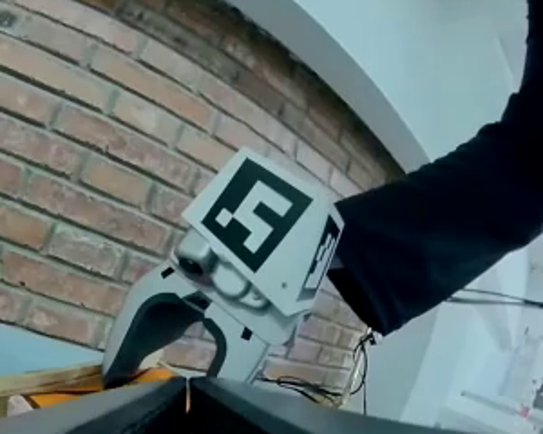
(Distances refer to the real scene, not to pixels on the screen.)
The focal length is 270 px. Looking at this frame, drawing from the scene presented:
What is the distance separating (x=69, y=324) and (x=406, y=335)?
817 mm

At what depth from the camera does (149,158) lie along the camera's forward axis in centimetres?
40.6

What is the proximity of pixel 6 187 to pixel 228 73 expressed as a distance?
0.442m

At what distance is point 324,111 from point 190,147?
0.379 meters

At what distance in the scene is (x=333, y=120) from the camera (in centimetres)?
70.4

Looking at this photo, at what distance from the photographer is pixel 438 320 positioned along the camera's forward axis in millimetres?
699

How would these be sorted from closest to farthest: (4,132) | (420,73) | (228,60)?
(4,132) < (228,60) < (420,73)

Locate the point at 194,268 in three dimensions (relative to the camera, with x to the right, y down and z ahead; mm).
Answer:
(-48, 33, 166)

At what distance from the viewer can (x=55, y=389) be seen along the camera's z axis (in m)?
0.120

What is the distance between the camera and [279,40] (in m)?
0.537

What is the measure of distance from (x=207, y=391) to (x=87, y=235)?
1.170 feet

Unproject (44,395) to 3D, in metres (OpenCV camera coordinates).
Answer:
(-0.136, 0.113, 0.109)

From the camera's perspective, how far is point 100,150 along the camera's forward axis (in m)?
0.356

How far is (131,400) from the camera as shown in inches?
2.69

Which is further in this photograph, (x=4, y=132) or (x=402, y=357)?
(x=402, y=357)

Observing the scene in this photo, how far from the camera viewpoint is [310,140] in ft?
2.129

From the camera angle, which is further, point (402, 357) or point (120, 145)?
point (402, 357)

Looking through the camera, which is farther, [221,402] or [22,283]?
[22,283]

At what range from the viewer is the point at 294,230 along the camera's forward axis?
0.147 metres

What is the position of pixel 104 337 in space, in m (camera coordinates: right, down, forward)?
(-0.257, 0.191, 0.347)

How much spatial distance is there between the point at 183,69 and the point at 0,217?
391 mm

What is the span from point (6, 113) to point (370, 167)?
2.771 ft

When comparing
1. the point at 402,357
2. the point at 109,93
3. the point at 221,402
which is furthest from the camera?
the point at 402,357
